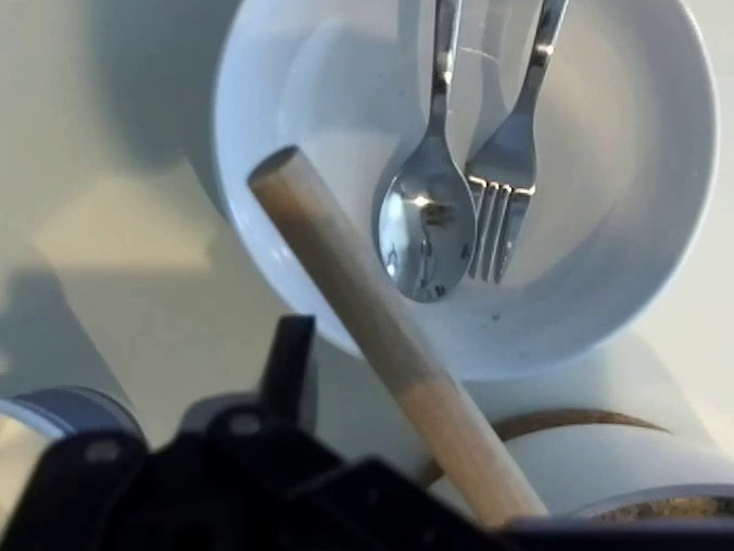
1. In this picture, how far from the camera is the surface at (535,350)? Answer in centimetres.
Roughly 28.8 centimetres.
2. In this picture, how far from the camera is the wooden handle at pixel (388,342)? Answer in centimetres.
Roughly 16.0 centimetres.
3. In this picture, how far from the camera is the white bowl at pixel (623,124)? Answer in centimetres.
Roughly 31.0 centimetres.
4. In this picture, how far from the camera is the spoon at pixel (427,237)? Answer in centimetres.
Roughly 30.6 centimetres.
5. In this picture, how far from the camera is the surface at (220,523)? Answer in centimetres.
Roughly 11.6 centimetres.
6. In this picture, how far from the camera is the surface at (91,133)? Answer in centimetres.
Roughly 31.5 centimetres.
